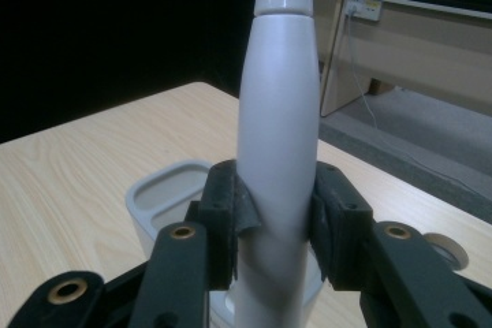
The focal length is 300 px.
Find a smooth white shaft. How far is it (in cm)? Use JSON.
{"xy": [279, 86], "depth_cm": 8.2}
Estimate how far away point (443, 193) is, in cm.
116.6
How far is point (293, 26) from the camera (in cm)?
8.0
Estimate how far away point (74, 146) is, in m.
0.45
